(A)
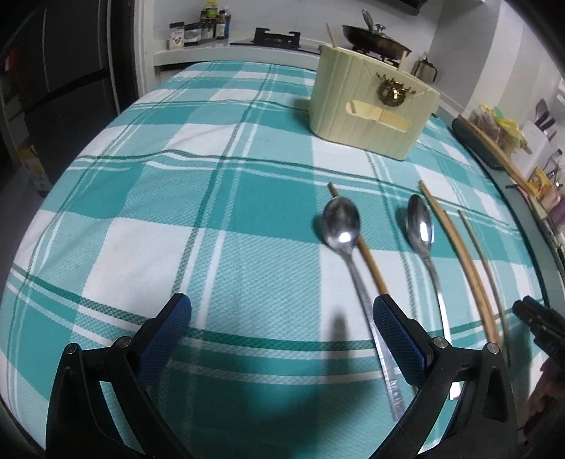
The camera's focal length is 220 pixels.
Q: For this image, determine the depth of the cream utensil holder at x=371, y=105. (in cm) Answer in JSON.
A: {"value_cm": 21.9}
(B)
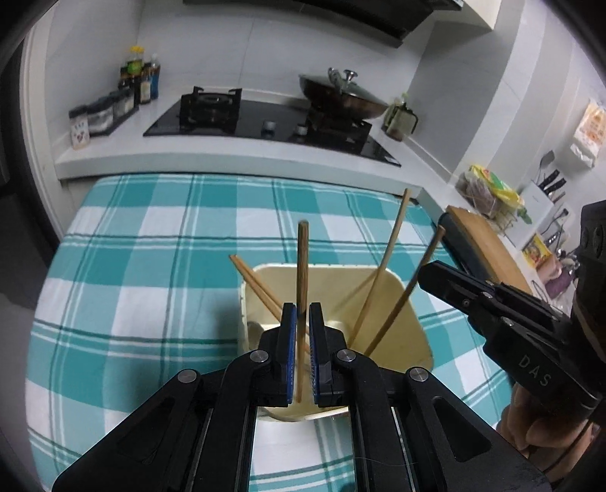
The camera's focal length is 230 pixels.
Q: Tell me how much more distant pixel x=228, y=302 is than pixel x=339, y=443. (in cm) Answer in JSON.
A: {"value_cm": 9.4}
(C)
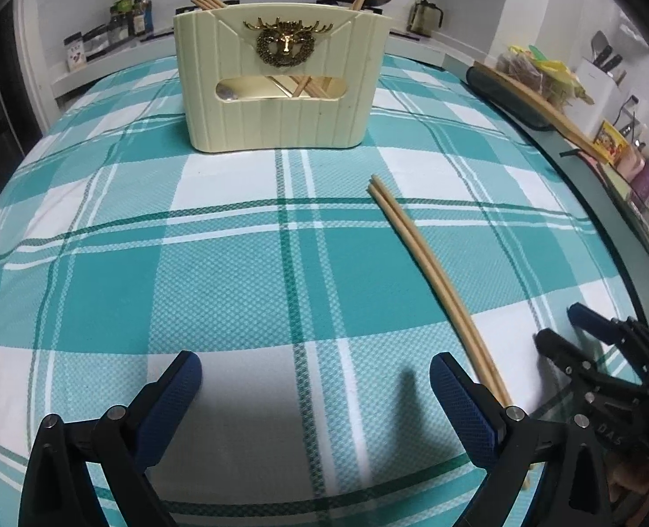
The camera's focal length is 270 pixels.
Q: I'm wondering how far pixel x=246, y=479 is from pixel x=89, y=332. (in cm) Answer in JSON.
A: {"value_cm": 11.7}
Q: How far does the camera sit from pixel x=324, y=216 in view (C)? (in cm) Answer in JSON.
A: {"value_cm": 17.8}
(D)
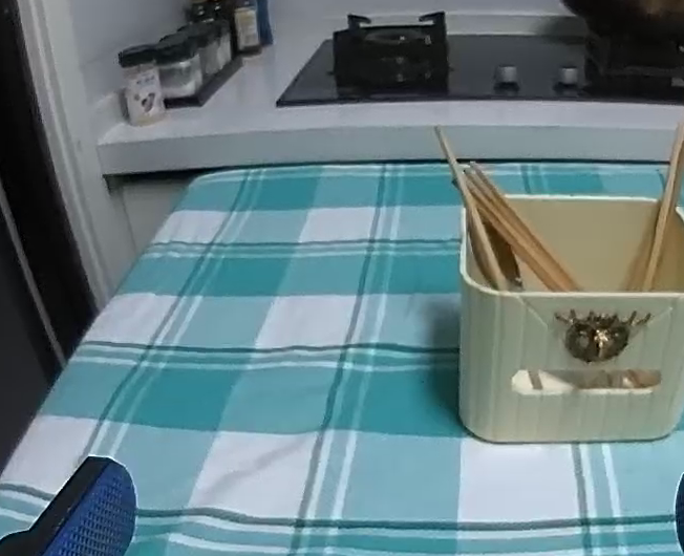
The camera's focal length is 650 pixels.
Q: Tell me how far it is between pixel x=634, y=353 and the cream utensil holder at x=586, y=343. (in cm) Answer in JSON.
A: {"value_cm": 3.3}
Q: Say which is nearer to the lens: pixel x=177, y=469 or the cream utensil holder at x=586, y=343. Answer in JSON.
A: {"value": "cream utensil holder at x=586, y=343"}
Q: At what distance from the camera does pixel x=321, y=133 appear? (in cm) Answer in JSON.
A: {"value_cm": 81.5}
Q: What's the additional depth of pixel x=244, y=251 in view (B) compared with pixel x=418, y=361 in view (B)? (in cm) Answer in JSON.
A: {"value_cm": 17.8}
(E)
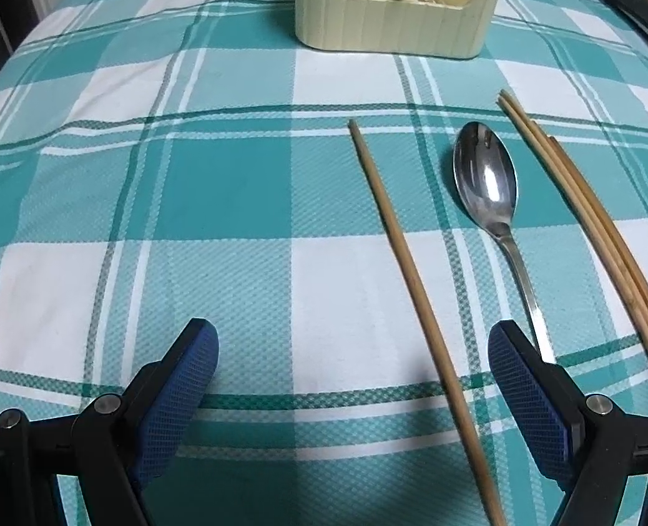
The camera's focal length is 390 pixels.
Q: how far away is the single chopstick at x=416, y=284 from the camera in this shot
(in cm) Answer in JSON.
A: {"value_cm": 17.6}
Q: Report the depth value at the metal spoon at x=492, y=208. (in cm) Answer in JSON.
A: {"value_cm": 18.8}
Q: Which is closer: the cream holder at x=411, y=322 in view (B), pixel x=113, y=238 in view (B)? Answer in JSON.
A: {"value": "cream holder at x=411, y=322 in view (B)"}
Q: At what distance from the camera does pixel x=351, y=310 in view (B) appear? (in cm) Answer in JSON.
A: {"value_cm": 27.3}
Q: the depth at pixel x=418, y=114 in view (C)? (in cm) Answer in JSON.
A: {"value_cm": 31.3}
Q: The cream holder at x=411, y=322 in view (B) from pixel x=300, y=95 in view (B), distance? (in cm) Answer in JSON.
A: {"value_cm": 101.0}
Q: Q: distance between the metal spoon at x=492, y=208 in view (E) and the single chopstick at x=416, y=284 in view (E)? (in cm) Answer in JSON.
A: {"value_cm": 6.1}
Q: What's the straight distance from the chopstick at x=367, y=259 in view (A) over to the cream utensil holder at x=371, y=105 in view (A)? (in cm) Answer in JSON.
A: {"value_cm": 19.2}
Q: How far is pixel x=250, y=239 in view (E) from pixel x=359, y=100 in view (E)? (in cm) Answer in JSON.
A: {"value_cm": 12.3}
